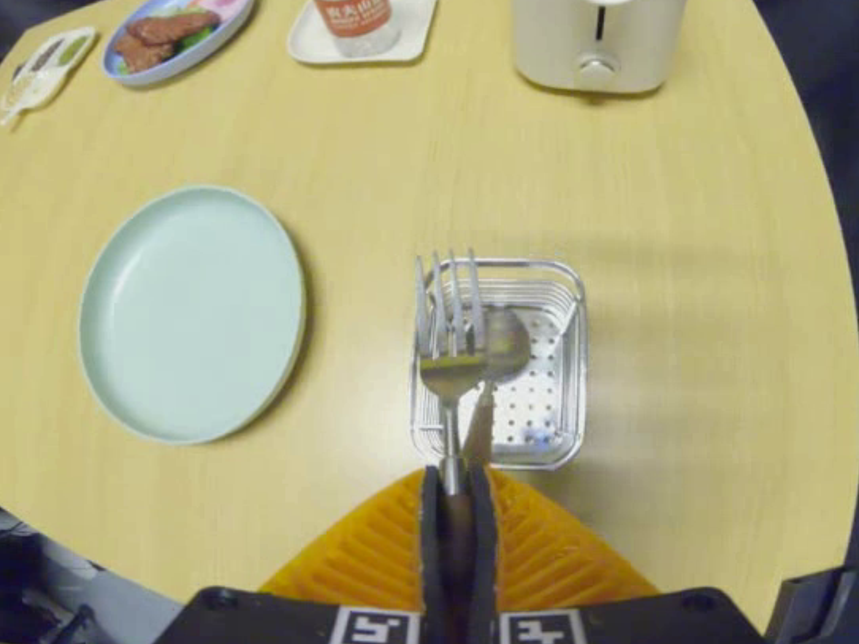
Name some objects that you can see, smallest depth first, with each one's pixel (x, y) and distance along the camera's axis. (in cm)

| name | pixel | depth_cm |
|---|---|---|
| metal wire basket | [541, 411] | 29.9 |
| light green plate | [192, 318] | 34.3 |

